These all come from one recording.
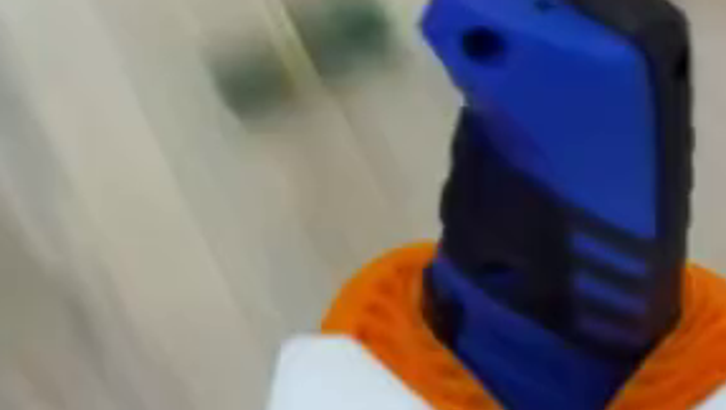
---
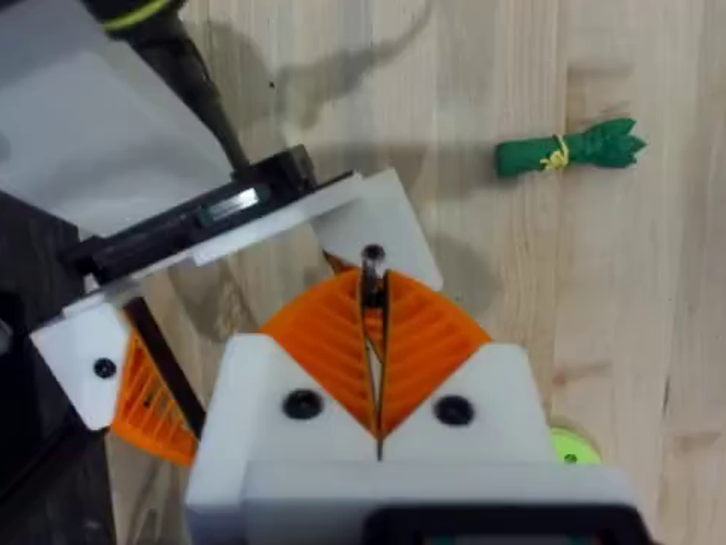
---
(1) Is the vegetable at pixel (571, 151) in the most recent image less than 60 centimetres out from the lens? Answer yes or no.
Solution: yes
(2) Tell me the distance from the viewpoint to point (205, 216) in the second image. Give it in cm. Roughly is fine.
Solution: 21 centimetres
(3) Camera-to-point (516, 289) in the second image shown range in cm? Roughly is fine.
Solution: 42 centimetres
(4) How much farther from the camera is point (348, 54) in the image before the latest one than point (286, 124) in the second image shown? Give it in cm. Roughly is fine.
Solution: 13 centimetres
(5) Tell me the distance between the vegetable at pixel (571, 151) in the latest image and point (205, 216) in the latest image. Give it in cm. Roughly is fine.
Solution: 27 centimetres
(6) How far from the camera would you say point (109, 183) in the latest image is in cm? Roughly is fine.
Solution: 18 centimetres
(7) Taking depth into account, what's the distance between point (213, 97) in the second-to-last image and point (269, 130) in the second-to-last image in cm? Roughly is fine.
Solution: 4 centimetres
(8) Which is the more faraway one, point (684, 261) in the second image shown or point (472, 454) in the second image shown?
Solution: point (684, 261) in the second image shown
